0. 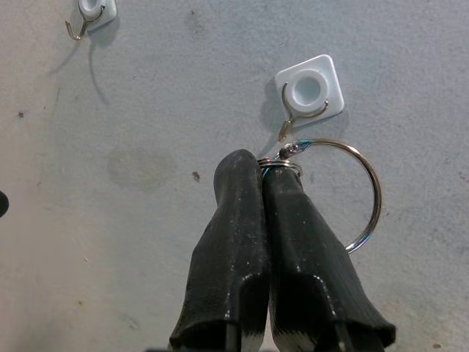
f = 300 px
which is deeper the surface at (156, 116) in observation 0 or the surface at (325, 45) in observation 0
the surface at (156, 116) in observation 0
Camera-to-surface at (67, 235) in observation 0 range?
33.5 centimeters
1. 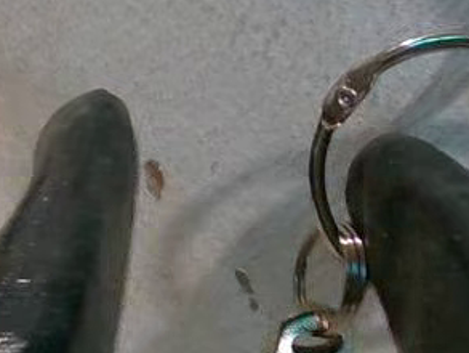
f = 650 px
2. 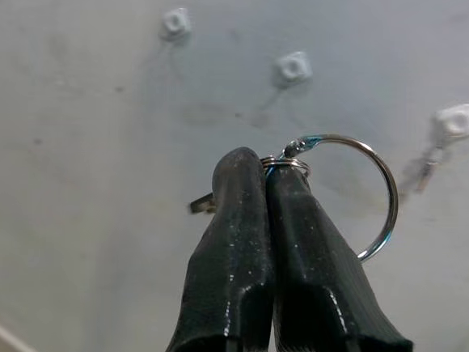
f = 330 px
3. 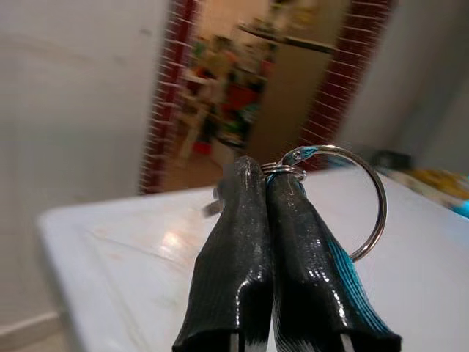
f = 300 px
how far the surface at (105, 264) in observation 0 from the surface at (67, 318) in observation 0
11.1 centimeters
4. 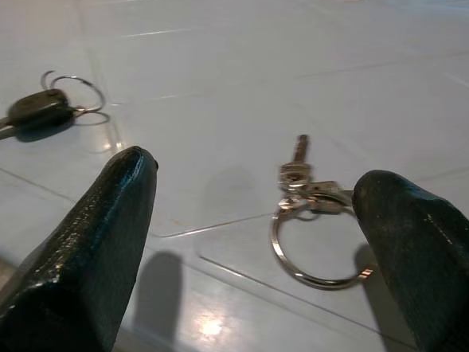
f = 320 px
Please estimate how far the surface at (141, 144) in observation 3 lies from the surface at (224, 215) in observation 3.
81.0 centimeters
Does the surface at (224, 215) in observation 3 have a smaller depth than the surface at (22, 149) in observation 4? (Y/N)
Y
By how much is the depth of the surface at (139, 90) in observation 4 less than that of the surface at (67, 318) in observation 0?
15.4 centimeters
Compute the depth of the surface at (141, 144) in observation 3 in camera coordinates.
83.5 centimeters
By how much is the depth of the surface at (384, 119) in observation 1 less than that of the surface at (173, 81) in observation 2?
45.9 centimeters
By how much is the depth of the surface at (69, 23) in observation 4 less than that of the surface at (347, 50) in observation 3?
56.6 centimeters
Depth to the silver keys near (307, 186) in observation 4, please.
13.8 centimeters
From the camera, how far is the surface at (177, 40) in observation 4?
25.6 centimeters
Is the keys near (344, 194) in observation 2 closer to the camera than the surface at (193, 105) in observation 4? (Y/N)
N
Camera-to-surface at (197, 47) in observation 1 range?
13.6 centimeters
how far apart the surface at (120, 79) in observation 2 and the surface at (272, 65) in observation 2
29.3 centimeters
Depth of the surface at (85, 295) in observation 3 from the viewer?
20.1 centimeters
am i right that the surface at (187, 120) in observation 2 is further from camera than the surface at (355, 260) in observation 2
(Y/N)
Y
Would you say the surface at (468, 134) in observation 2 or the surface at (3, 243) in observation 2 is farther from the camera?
the surface at (3, 243) in observation 2
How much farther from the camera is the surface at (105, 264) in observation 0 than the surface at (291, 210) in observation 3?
24.1 centimeters
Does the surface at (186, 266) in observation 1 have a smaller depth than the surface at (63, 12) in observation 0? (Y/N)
Y
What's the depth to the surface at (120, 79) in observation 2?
61.0 centimeters
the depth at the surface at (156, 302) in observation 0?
28.7 centimeters
